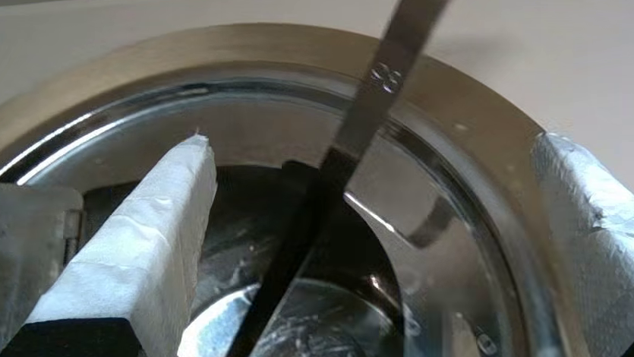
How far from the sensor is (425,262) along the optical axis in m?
0.175

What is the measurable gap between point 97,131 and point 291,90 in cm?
8.7

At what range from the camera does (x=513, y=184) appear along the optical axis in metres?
0.188

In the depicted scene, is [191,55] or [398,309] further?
[191,55]

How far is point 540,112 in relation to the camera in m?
0.214

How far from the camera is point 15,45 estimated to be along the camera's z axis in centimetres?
25.3

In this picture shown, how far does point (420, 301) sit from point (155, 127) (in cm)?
13.4

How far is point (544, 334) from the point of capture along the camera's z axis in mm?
154

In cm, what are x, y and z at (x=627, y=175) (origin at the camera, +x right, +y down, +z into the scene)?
(12.5, -0.1, 19.4)

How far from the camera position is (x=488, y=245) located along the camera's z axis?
6.83 inches

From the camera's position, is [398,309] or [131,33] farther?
[131,33]

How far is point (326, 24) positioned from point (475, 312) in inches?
6.24

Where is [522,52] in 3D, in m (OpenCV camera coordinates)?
(0.099, -0.061, 0.234)

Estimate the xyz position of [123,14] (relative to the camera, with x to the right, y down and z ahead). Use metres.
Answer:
(-0.101, -0.085, 0.259)

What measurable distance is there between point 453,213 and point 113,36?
190mm

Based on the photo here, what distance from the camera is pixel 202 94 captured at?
0.222 meters

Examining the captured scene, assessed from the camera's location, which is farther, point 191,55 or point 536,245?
point 191,55

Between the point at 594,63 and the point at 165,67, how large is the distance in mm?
200

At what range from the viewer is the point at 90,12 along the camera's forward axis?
0.261m

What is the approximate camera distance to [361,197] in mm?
192
